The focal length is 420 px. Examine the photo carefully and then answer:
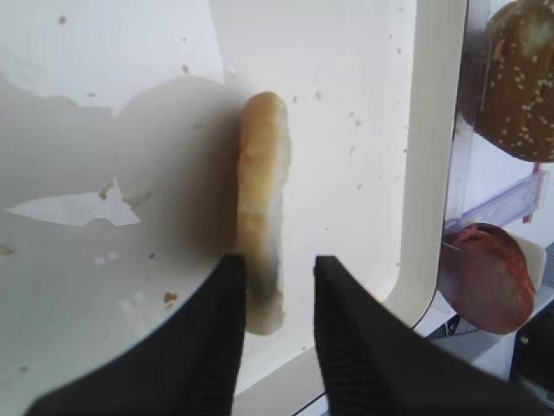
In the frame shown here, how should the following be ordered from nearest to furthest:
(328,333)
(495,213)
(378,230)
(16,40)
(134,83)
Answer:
(328,333)
(16,40)
(134,83)
(378,230)
(495,213)

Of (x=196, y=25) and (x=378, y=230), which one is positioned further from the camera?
(x=378, y=230)

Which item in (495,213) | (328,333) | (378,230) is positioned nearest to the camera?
(328,333)

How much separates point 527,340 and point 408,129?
297 millimetres

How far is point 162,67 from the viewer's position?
6.14 inches

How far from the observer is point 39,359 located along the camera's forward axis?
0.162m

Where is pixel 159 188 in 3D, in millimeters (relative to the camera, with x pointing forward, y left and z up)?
(170, 47, 0)

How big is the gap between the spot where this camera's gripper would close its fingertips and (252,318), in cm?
1.6

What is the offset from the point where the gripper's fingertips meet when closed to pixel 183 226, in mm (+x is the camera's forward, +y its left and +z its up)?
(61, 41, 11)

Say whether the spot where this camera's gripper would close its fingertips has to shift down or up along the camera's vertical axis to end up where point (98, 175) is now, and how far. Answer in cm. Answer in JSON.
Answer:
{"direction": "up", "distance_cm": 3.3}

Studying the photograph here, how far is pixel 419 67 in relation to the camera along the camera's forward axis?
0.787 ft

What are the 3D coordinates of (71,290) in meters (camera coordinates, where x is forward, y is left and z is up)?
(0.161, 0.078, -0.039)

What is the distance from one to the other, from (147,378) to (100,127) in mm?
109

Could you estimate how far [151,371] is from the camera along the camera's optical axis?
0.211 ft

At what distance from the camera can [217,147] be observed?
0.180 meters

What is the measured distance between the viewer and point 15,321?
0.500ft

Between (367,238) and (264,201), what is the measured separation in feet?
0.512

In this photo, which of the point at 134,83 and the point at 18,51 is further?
the point at 134,83

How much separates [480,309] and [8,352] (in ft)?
0.855

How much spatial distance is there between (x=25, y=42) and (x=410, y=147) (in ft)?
0.677

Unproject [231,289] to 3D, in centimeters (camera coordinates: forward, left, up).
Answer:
(9.5, 1.0, -2.3)

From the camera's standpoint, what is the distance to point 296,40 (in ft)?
0.617

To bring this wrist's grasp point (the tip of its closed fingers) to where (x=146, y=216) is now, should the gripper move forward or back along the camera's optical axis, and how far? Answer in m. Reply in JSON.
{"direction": "forward", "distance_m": 0.049}

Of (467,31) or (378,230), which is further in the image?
(378,230)

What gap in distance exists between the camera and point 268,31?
178 mm

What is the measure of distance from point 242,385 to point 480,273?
0.531 ft

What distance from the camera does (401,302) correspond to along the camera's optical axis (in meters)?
0.297
